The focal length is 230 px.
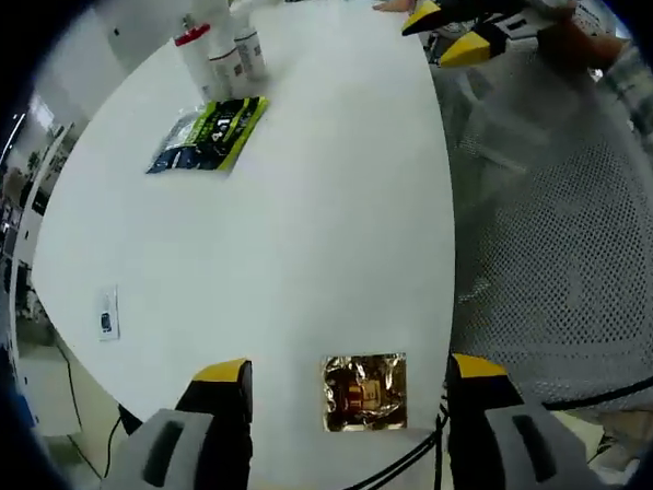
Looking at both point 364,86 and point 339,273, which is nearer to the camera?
point 339,273

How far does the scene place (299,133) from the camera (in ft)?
0.724

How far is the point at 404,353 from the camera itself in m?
0.148

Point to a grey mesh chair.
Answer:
[564,231]

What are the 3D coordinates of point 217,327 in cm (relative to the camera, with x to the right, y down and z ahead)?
(-8.9, 6.5, 16.3)

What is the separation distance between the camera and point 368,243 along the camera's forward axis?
0.177 meters

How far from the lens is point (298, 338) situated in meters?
0.157

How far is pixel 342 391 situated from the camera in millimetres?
142

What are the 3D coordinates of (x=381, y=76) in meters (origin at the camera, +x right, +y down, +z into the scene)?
(0.070, -0.239, 0.255)

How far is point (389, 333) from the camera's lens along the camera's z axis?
0.154 meters

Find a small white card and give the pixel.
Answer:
[108, 313]

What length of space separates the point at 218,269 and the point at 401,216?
15.9 cm

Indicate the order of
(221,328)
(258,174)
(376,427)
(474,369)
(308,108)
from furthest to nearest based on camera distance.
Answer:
(308,108), (258,174), (221,328), (376,427), (474,369)

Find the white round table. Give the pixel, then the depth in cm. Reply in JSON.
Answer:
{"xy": [314, 231], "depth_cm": 18.3}

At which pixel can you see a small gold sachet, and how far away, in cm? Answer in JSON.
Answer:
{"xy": [364, 391], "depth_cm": 14.0}

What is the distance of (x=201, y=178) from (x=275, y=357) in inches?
7.40

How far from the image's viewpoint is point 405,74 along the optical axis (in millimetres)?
256

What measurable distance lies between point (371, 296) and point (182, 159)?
0.258m

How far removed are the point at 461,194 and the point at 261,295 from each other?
0.681 ft

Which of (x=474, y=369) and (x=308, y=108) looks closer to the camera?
(x=474, y=369)

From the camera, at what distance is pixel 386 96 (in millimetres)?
237
